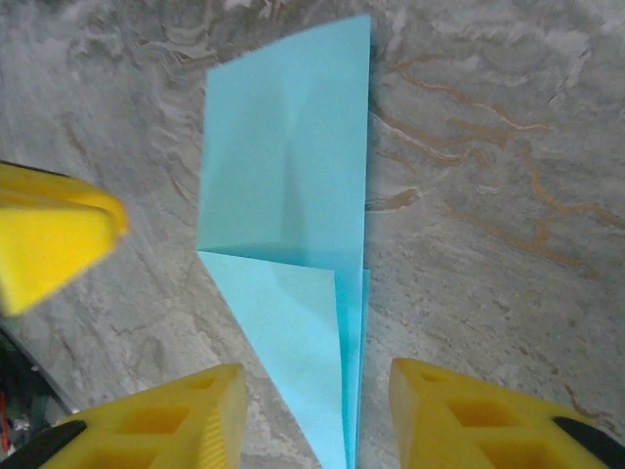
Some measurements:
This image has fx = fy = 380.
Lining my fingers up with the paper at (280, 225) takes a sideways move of 1.6 centimeters left.
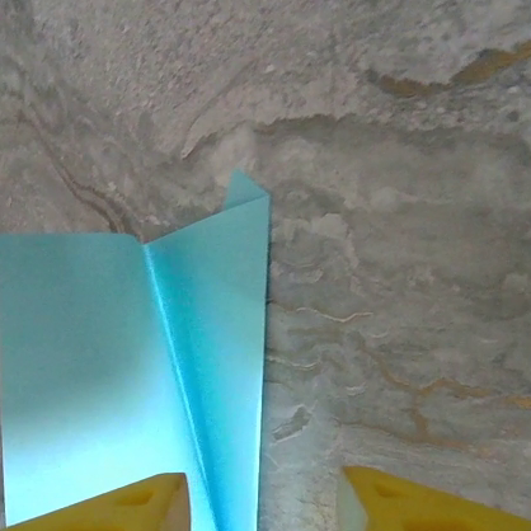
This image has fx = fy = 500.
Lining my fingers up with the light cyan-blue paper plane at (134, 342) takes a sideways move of 4.8 centimeters left.
